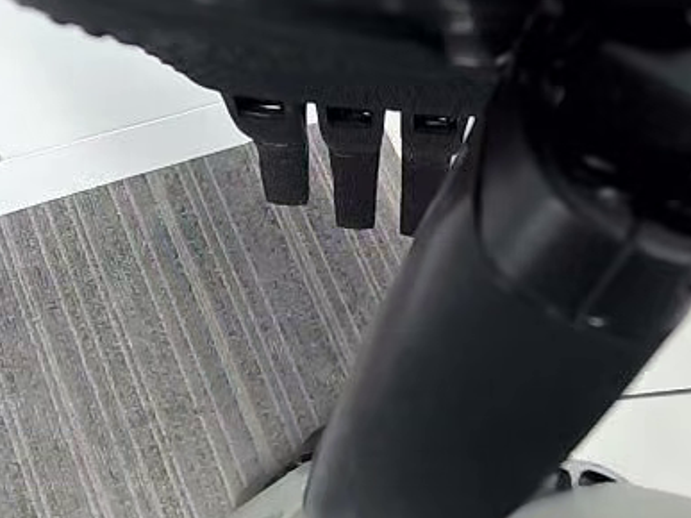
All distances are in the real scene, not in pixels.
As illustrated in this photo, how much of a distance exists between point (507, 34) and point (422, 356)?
0.125ft

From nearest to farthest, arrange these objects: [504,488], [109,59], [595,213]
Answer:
[595,213] → [504,488] → [109,59]

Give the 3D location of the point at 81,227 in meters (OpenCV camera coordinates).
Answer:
(-0.285, -0.035, 0.659)

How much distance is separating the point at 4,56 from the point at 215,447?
1.309ft

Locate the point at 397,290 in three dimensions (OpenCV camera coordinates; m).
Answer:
(0.007, 0.004, 0.069)

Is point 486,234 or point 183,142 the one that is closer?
point 486,234

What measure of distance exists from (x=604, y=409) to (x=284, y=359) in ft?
1.904

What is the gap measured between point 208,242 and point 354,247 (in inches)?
6.51

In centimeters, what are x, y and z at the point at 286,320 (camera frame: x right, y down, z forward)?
(-6.4, 6.9, 63.7)

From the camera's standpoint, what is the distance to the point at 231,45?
7.4cm

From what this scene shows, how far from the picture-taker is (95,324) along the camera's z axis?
2.088 ft

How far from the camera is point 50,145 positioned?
0.571 m

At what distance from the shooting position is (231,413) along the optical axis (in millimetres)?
615

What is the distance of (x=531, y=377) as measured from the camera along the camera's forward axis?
6.1cm

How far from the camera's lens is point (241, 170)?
678mm

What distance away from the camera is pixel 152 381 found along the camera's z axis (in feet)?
2.043

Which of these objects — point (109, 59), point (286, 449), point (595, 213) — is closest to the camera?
point (595, 213)

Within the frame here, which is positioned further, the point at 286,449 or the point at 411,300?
the point at 286,449

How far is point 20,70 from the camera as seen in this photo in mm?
462

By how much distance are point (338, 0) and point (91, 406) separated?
641mm

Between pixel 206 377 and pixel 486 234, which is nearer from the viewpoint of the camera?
pixel 486 234

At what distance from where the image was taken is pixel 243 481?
23.52 inches

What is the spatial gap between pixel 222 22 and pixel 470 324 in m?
0.046
